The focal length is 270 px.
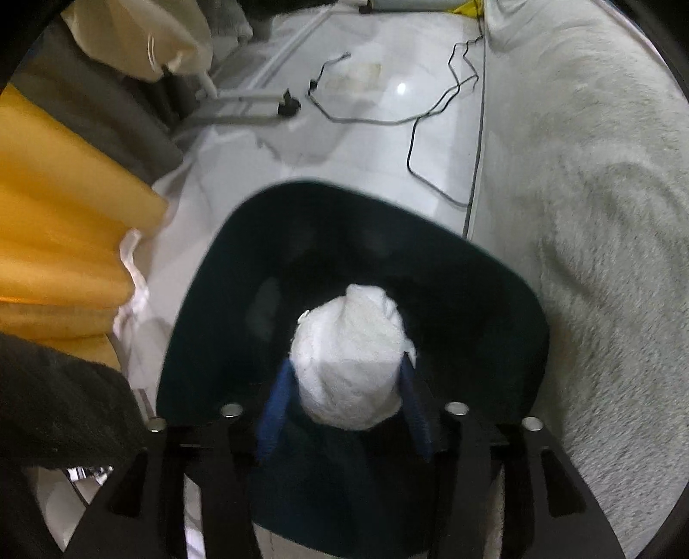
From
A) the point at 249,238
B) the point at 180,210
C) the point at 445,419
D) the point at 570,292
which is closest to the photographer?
the point at 445,419

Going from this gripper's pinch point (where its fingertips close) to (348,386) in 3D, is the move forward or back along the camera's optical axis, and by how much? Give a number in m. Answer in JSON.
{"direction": "back", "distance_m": 0.019}

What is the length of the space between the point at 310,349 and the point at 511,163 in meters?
0.261

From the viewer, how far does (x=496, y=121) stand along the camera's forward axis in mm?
277

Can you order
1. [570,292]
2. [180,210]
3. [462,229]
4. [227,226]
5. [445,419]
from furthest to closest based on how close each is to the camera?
[180,210]
[462,229]
[227,226]
[570,292]
[445,419]

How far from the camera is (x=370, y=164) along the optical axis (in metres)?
0.456

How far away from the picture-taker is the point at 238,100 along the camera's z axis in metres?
0.456

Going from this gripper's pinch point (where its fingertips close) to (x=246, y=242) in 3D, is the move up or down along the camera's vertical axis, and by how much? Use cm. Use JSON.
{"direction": "up", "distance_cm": 6.9}

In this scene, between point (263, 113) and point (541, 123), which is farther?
point (263, 113)

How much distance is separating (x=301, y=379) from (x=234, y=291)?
0.101 m

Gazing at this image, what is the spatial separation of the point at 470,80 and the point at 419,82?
0.515ft

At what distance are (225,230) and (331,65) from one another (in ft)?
2.145

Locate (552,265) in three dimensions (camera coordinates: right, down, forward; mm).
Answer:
(124, -14, 121)

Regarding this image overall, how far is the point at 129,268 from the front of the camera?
1.587 feet

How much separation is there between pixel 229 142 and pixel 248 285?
0.476 meters

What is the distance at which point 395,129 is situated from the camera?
464mm

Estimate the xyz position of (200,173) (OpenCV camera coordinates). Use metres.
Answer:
(-0.317, -0.259, 0.485)

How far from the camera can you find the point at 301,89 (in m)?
0.496

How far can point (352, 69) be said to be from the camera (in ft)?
1.636

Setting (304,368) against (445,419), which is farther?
(304,368)

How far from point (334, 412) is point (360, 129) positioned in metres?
0.525

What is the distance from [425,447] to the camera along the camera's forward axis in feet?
0.210

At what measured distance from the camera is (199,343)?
0.534 ft

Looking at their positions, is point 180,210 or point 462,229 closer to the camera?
point 462,229

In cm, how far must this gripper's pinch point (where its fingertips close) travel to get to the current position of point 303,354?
2.4

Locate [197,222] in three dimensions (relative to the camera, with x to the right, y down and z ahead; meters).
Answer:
(-0.298, -0.136, 0.470)

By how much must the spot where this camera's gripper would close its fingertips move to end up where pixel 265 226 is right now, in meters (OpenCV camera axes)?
(-0.055, -0.080, 0.046)
